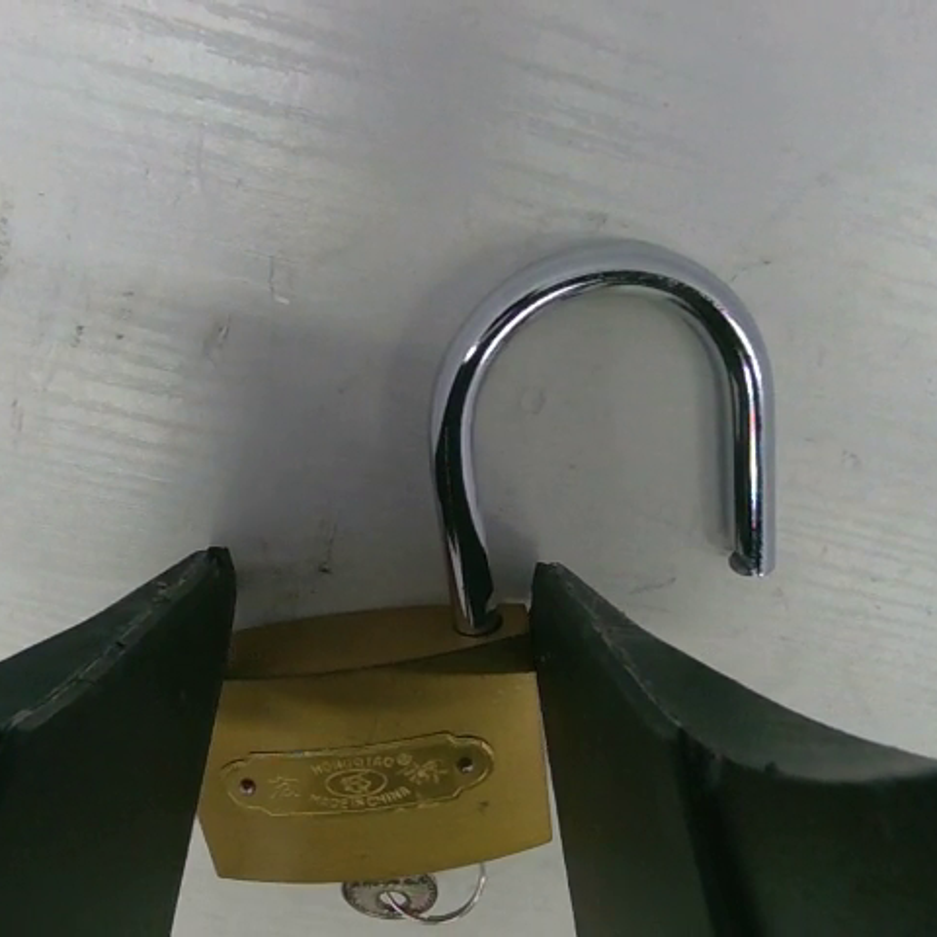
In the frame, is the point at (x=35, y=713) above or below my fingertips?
below
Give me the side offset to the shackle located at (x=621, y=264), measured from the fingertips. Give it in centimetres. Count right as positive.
3.7
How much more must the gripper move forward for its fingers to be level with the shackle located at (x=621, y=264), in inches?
1.0
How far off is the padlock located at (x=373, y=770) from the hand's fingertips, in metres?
0.035
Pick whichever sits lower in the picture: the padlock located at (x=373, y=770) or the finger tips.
the padlock located at (x=373, y=770)
